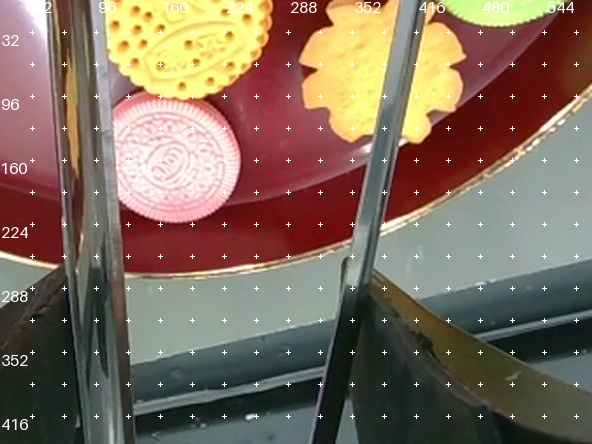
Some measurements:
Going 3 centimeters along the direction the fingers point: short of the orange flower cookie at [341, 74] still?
Yes.
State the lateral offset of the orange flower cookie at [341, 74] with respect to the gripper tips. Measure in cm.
right 3.4
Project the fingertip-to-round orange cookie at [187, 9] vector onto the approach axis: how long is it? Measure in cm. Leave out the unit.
7.4
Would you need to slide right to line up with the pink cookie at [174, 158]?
No.
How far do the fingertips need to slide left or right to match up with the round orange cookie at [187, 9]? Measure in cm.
left 0.8
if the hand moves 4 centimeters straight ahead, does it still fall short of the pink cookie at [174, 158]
Yes.
